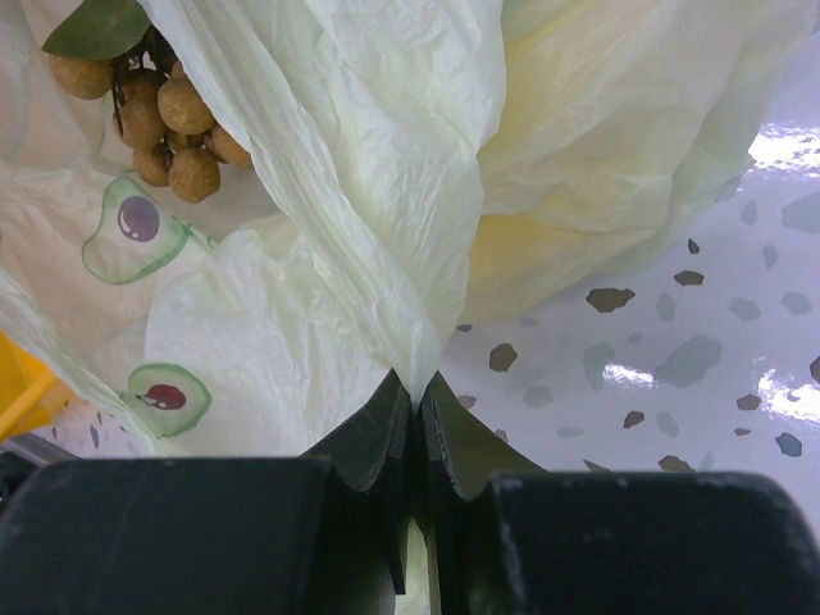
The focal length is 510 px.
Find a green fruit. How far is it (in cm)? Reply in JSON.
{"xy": [135, 240], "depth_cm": 24.7}
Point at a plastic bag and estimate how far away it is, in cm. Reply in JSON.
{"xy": [237, 346], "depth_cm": 22.3}
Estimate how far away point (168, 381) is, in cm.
23.4
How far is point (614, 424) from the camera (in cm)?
22.2
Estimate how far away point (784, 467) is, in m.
0.19
